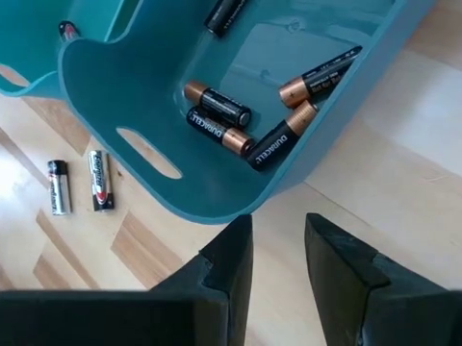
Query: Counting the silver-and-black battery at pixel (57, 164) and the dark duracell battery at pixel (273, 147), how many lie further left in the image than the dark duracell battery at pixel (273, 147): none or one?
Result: One.
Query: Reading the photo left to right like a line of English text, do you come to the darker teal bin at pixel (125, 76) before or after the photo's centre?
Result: Before.
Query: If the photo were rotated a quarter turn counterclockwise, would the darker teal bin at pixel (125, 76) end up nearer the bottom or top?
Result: Bottom.
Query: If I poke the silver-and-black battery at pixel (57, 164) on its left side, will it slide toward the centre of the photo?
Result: Yes.
